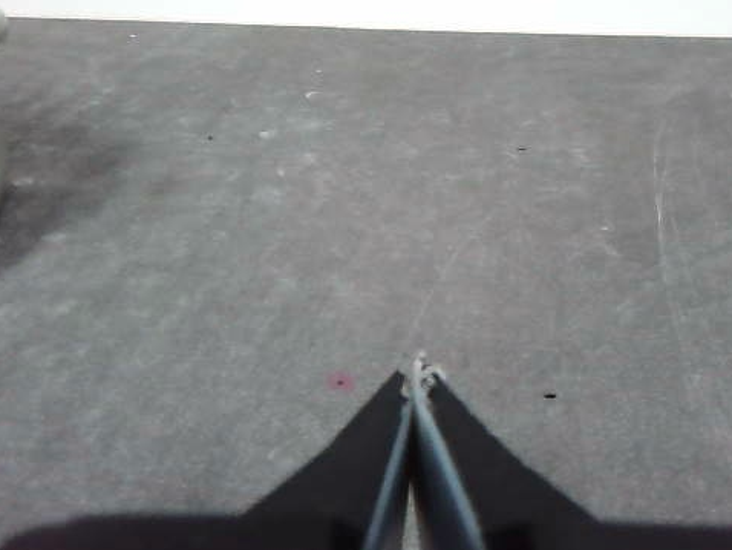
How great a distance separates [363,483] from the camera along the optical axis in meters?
0.088

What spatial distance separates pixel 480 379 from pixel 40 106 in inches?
16.86

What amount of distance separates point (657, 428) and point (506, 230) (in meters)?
0.153

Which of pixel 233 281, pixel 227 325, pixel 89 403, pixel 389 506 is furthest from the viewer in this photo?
pixel 233 281

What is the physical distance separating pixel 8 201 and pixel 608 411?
360 mm

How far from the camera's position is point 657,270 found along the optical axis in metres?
0.353

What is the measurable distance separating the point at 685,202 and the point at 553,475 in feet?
0.762

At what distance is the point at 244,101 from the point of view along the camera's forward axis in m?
0.554

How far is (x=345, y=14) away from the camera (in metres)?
0.708

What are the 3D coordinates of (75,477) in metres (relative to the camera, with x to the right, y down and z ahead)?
(-0.104, 0.073, 0.263)

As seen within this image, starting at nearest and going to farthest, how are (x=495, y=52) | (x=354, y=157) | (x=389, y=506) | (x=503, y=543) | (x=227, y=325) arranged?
(x=503, y=543) → (x=389, y=506) → (x=227, y=325) → (x=354, y=157) → (x=495, y=52)

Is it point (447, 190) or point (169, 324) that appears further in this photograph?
point (447, 190)

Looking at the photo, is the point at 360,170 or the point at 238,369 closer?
the point at 238,369

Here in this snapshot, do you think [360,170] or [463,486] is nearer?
[463,486]

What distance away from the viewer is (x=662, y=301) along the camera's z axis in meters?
0.332

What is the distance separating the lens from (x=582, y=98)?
547mm

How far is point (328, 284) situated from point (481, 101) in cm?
26.6

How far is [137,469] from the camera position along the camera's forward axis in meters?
0.264

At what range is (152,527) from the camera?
59 mm

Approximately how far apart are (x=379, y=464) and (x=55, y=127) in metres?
0.497

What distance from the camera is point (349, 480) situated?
0.290 feet

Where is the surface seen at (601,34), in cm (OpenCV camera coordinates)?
(24.0, -24.6, 68.5)

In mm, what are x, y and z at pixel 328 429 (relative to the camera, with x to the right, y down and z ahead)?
(-14, 61, 276)
